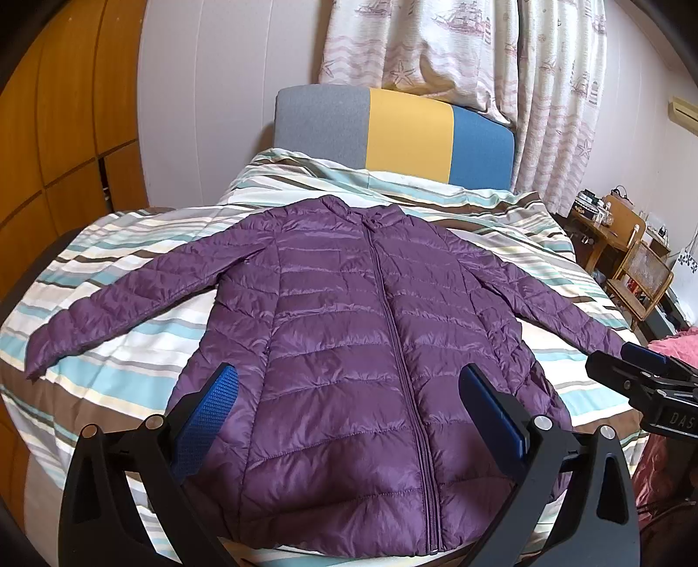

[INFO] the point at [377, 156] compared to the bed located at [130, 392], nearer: The bed located at [130, 392]
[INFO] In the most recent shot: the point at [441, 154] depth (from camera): 101.4 cm
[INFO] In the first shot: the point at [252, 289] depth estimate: 34.2 cm
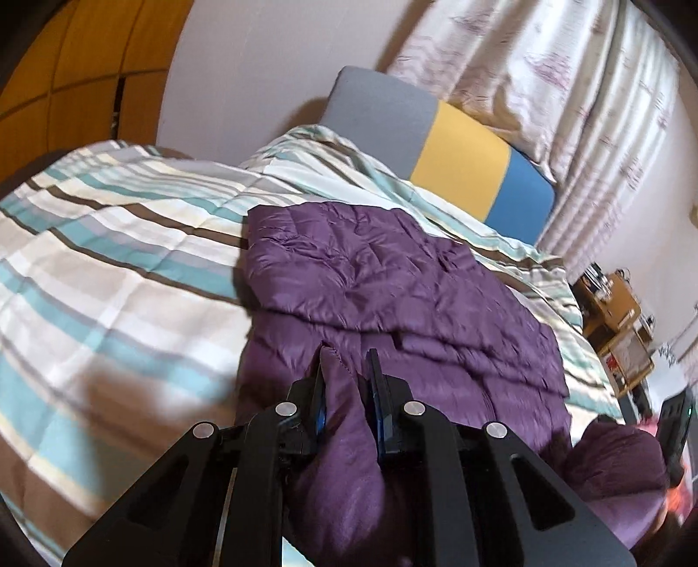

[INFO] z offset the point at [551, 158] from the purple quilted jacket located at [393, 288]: 65.0 cm
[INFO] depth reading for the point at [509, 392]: 26.2 cm
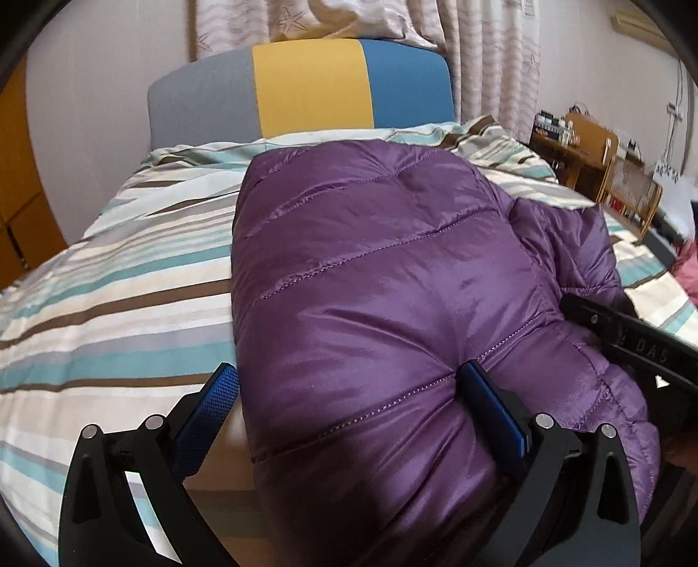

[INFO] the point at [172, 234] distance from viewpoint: 26.7 cm
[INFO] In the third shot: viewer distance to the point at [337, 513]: 6.3 cm
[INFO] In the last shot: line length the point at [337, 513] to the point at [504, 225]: 17.2 cm
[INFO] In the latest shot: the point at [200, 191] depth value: 39.7 cm
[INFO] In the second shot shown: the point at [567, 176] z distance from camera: 93.4 cm
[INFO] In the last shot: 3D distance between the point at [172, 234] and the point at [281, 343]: 26.9 cm
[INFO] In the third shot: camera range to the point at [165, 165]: 56.0 cm
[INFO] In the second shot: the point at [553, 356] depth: 37.0 cm
